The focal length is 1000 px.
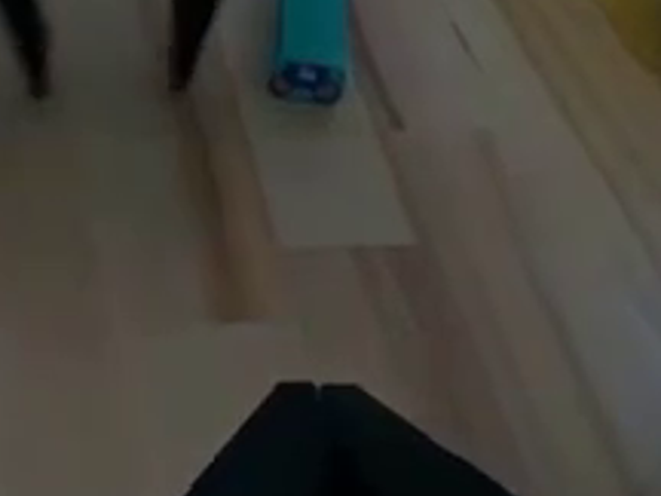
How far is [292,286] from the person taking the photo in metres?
0.273

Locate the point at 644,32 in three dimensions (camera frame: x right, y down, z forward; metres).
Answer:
(0.114, -0.080, 0.384)

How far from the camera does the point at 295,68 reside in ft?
1.062

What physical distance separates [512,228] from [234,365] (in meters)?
0.104

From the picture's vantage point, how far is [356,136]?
0.324 m

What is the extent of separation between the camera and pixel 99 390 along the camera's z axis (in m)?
0.236

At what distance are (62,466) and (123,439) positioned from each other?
0.016 meters

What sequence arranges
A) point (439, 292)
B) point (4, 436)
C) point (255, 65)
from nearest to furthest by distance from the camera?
1. point (4, 436)
2. point (439, 292)
3. point (255, 65)

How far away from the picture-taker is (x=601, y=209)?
32.2cm

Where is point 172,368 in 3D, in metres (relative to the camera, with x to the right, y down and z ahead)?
(-0.040, 0.030, 0.245)

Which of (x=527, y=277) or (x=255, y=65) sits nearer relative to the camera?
(x=527, y=277)

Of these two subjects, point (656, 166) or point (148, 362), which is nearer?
point (148, 362)

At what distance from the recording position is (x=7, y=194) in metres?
0.275

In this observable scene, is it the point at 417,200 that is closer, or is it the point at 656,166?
the point at 417,200

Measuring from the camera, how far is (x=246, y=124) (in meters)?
0.318

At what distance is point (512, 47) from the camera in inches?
14.94

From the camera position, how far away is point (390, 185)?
311 mm

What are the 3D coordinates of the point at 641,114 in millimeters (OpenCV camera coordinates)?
(107, -46, 364)

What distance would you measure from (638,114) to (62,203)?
205 millimetres

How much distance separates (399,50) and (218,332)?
152 mm

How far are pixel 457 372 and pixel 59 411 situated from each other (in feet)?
0.335

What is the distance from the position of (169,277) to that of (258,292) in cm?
2.4

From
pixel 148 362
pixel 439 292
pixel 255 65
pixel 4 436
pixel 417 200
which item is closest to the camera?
pixel 4 436
